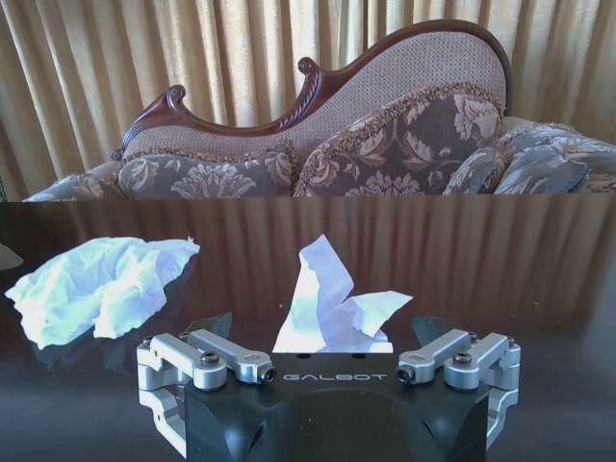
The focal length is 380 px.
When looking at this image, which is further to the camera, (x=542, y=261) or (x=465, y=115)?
(x=465, y=115)

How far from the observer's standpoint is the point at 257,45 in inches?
77.29

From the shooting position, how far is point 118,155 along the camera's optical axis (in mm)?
1691

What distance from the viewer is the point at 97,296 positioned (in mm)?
259

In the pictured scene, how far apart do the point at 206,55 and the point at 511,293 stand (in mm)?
2107

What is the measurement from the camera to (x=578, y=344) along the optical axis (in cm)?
22.5

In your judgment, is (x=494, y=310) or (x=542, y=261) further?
(x=542, y=261)

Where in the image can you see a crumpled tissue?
(332, 303)

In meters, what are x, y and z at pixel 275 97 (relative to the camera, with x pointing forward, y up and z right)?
(2.074, 0.749, -0.157)

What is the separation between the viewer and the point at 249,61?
78.32 inches

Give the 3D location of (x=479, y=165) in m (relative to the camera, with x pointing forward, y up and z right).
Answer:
(1.044, 0.190, 0.489)

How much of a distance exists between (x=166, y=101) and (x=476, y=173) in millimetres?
1279

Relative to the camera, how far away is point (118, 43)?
2.018 m

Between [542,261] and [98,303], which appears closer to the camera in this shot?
[98,303]

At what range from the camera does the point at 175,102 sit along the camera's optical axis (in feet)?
5.290

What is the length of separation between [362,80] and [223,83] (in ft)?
2.974

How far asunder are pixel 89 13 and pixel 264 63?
3.120 feet

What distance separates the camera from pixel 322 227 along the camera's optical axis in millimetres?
385
